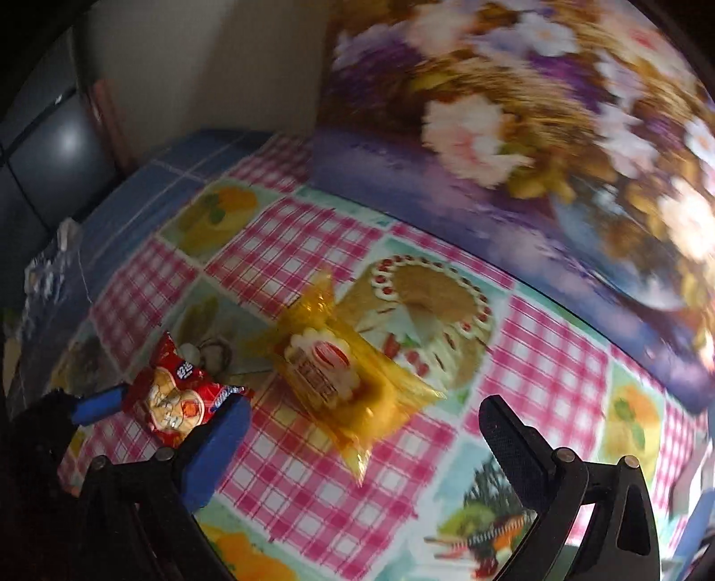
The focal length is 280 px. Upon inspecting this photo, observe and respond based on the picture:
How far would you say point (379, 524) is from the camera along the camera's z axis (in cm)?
13.0

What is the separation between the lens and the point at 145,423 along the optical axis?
11.7cm

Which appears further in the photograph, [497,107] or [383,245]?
[383,245]

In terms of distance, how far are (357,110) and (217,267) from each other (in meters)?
0.192

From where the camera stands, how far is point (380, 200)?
0.812 feet

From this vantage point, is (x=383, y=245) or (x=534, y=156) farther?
(x=383, y=245)

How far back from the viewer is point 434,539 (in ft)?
0.405

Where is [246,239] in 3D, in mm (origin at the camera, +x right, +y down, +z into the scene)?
(-113, -73, 242)

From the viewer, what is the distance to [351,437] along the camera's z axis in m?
0.129

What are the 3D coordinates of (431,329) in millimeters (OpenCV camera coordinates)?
(50, 11, 195)

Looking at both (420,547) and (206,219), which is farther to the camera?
(206,219)

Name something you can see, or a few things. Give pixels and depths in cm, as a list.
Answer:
- yellow packet [333,379]: 13.3 cm

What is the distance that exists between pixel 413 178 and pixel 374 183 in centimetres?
4.0

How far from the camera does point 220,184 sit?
295mm

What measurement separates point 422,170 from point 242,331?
0.196 m

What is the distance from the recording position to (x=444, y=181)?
0.203 meters

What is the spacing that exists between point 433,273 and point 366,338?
0.080 m

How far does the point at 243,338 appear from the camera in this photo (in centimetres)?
19.1
